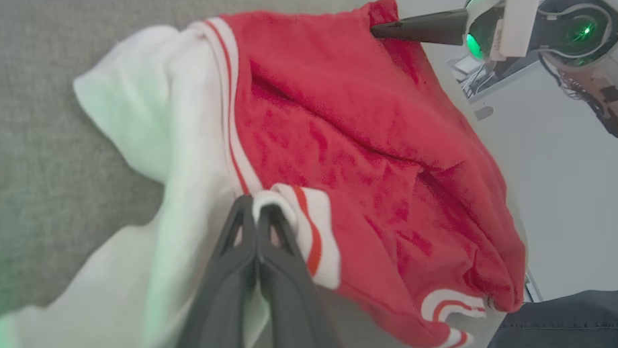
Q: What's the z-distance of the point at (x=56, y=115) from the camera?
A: roughly 96 mm
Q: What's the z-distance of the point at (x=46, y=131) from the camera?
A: roughly 93 mm
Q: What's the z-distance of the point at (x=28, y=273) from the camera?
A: roughly 80 mm
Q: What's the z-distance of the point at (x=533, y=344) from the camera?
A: roughly 874 mm
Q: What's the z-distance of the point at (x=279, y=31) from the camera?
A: roughly 192 mm
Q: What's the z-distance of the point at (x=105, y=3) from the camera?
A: roughly 124 mm
